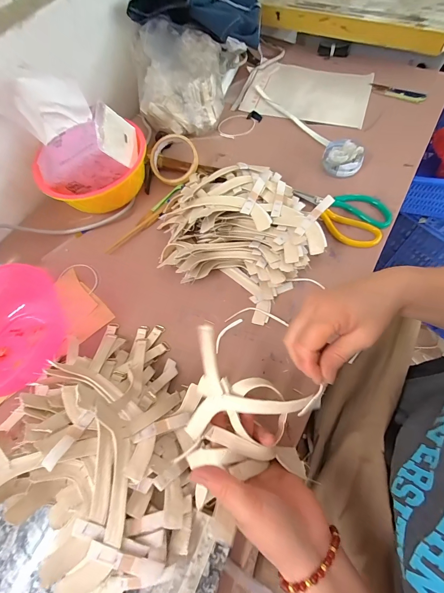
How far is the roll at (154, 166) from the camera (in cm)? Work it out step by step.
Edge pixels: (173, 133), (173, 186)
Physical span ~ 10.0 cm
Apparent span = 186 - 133 = 53 px
Focal length ~ 280 px
Depth = focal length * physical span / apparent span = 280 * 10.0 / 53 = 52.8 cm
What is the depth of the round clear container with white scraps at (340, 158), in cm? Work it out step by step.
Edge pixels: (321, 158), (363, 158)
Physical span ~ 7.8 cm
Apparent span = 363 - 321 = 42 px
Depth = focal length * physical span / apparent span = 280 * 7.8 / 42 = 52.0 cm
